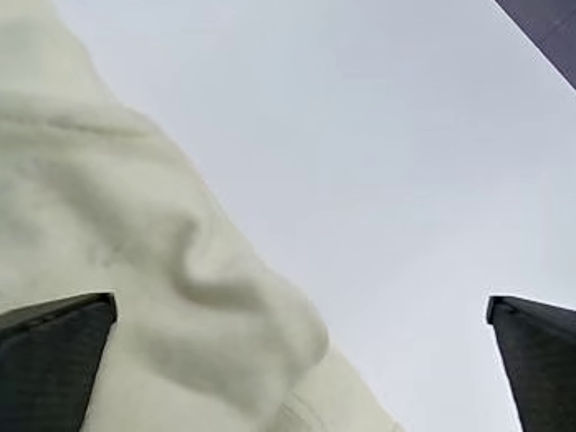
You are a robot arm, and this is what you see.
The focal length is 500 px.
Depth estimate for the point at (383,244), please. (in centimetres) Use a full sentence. From where the picture was taken, the point at (383,244) is about 17.3 centimetres away.
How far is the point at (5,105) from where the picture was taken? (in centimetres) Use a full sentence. The point at (5,105) is at a depth of 12.8 centimetres.
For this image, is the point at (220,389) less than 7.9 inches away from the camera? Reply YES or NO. YES
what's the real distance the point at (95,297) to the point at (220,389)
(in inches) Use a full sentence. The direct distance between the point at (95,297) and the point at (220,389) works out to 1.5 inches.
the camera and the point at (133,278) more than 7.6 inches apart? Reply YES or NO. NO
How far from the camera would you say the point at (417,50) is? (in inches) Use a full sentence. Looking through the camera, the point at (417,50) is about 9.9 inches away.
